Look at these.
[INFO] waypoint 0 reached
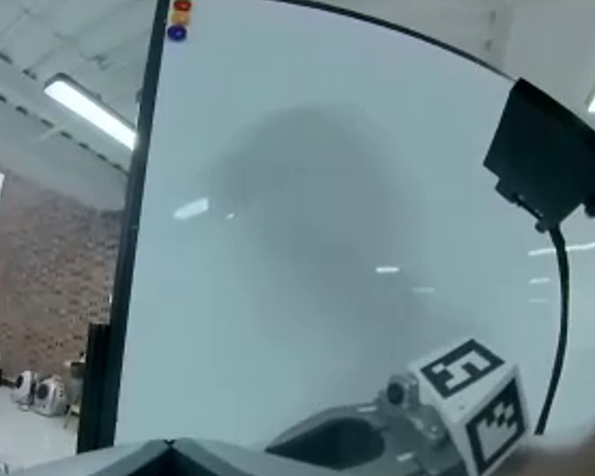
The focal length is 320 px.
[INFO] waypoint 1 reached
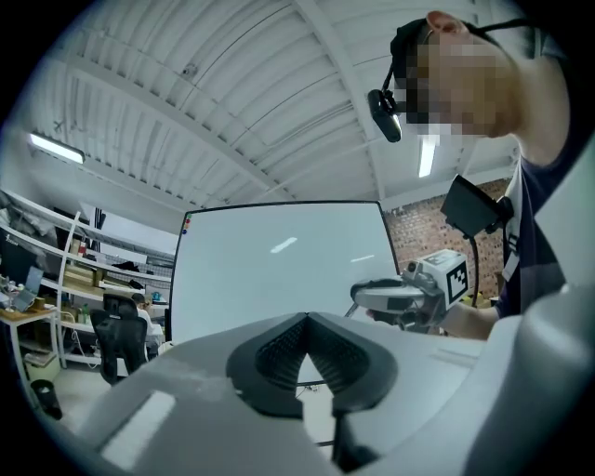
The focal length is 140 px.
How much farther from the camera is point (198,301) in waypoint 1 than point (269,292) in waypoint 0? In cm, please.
17.9 cm

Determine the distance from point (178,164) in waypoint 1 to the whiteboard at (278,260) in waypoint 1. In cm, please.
211.8 cm

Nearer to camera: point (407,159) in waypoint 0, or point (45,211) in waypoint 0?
Point (407,159) in waypoint 0

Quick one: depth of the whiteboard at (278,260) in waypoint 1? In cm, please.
62.6 cm

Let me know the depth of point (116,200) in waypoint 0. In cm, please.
310.1 cm

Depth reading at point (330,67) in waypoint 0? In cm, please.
49.5 cm

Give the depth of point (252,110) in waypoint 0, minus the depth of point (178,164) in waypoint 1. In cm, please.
-100.7 cm

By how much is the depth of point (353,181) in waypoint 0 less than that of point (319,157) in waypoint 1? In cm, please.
122.8 cm

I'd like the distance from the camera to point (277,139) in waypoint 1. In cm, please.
139.5 cm

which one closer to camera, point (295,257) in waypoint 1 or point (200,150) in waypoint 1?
Point (295,257) in waypoint 1

